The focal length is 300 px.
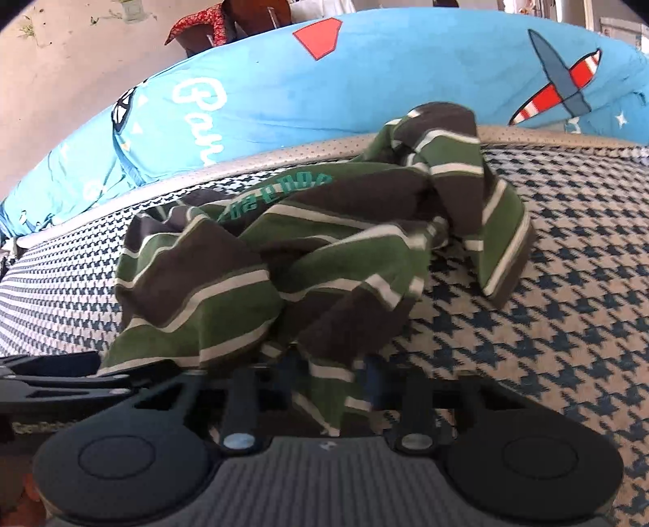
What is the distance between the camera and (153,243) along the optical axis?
0.20 metres

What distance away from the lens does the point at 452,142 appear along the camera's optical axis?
0.18 m

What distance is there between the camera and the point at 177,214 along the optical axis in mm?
223

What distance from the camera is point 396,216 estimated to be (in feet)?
0.62

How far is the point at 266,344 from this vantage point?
166 mm

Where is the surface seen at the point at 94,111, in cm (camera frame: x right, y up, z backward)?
(-119.7, 88.0, -101.3)

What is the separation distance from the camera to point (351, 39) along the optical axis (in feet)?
0.88

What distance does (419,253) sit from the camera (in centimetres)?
14.9

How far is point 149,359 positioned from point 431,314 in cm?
17.3

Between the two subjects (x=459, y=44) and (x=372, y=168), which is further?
(x=459, y=44)

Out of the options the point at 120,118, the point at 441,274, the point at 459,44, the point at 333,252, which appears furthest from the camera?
the point at 120,118

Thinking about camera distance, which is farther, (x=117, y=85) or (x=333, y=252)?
(x=117, y=85)

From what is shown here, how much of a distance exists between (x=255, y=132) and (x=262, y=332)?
0.30 meters

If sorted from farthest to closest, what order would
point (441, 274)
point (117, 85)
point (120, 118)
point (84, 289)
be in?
point (117, 85) > point (120, 118) > point (84, 289) > point (441, 274)

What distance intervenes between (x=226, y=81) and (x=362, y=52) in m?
0.18

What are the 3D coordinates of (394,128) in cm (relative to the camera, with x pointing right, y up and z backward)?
(5.5, 12.4, -21.9)

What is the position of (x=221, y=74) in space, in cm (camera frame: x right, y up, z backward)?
(-13.8, 27.2, -31.0)

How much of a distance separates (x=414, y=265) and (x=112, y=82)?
1828mm

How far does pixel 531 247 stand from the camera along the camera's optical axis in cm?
17.3

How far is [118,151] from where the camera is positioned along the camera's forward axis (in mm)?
377

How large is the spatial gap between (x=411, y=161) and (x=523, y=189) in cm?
11.4

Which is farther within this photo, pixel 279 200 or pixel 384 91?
pixel 384 91

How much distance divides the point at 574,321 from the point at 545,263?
0.162 feet
